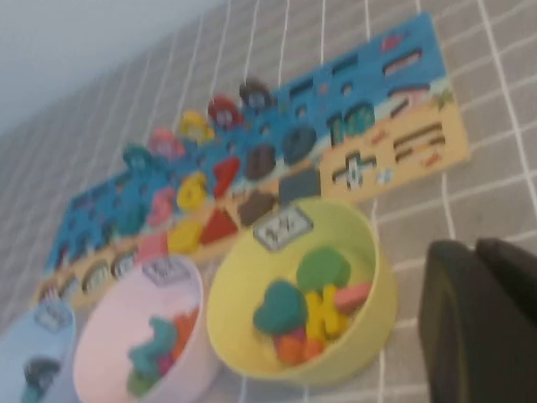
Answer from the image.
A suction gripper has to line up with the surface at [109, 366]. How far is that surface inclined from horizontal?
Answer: 70 degrees
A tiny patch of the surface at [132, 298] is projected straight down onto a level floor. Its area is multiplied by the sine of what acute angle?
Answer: 13 degrees
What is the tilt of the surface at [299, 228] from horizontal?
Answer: 75 degrees
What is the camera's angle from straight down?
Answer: 54 degrees
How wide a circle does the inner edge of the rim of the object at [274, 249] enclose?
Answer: 11.5 centimeters
